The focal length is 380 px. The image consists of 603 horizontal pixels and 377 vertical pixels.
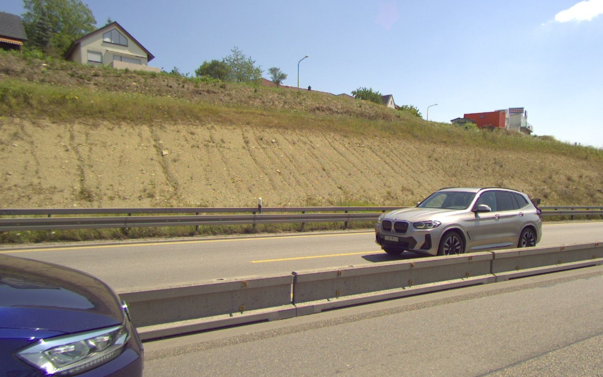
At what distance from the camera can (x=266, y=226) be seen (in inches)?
532

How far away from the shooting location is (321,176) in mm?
21923

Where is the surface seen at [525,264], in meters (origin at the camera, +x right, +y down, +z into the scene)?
(4.27, 1.40, 7.26)

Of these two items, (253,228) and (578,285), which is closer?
(578,285)

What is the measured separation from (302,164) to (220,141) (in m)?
4.86

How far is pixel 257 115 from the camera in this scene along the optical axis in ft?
86.0

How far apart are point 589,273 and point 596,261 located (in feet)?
5.82

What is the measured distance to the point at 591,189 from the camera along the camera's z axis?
1440 inches

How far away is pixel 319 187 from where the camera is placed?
819 inches

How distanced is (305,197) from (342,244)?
5686 millimetres

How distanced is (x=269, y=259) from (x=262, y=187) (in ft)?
36.5

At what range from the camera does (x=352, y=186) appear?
2220cm

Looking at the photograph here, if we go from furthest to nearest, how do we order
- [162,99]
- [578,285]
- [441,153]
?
[441,153] → [162,99] → [578,285]

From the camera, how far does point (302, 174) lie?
70.4ft

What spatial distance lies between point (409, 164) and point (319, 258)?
69.0 feet

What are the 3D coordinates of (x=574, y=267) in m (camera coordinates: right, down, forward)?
(5.64, 1.57, 7.87)

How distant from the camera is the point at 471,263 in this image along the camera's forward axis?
6489 millimetres

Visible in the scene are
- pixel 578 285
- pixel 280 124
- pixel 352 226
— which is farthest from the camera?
pixel 280 124

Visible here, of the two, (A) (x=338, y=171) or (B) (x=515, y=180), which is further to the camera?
(B) (x=515, y=180)

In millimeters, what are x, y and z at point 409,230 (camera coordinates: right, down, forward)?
(2505, 931, 8903)

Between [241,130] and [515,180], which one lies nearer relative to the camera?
[241,130]

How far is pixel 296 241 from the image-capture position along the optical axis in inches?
432

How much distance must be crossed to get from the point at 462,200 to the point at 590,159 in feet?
168
